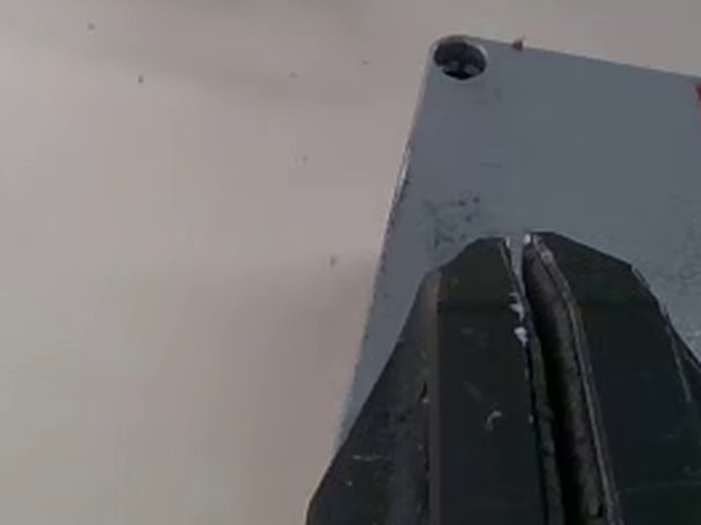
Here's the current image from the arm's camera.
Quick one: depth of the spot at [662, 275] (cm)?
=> About 12.4 cm.
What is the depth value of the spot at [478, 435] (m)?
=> I'd say 0.066 m.
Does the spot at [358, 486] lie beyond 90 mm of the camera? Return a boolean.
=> False
